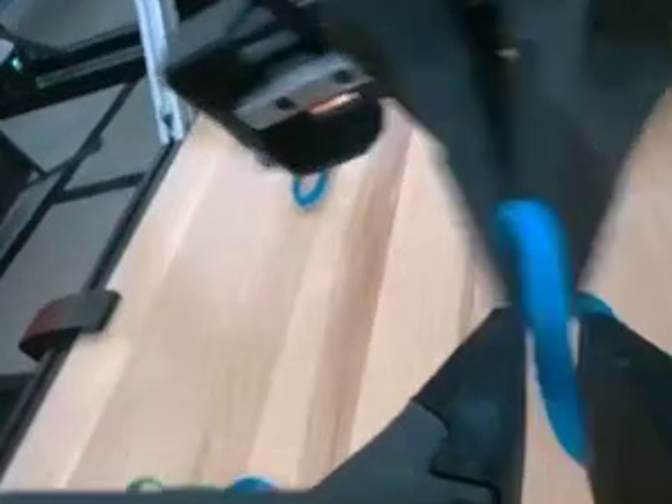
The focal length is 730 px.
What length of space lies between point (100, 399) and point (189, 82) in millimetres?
235

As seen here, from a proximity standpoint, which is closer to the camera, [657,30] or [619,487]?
[619,487]

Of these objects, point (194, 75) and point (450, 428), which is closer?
point (450, 428)

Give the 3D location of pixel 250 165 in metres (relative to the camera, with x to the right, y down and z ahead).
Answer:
(-0.051, -0.054, 0.472)

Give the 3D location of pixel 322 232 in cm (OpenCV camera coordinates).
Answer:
(-0.5, -1.0, 39.2)

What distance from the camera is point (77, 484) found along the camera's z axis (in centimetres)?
35.4

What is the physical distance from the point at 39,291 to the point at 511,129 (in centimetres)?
218.8

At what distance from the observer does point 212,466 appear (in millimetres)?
322

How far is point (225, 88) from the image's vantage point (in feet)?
0.66

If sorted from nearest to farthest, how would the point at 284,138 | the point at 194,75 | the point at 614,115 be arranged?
the point at 614,115, the point at 194,75, the point at 284,138

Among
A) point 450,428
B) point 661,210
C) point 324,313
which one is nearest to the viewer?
point 450,428

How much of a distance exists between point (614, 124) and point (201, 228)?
338 millimetres

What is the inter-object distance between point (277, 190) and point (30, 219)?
7.076 ft

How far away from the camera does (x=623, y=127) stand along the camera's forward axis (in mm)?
140

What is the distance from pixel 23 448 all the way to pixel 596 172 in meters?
0.34

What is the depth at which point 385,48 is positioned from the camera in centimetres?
15.0

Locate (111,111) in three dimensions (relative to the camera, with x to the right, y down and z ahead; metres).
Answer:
(-0.780, -0.506, 2.786)

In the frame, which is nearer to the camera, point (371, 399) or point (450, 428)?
point (450, 428)

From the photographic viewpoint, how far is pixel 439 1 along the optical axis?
142mm

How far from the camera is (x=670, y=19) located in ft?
0.45

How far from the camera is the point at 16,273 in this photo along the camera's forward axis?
90.24 inches

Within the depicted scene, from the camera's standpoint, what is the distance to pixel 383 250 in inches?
14.18
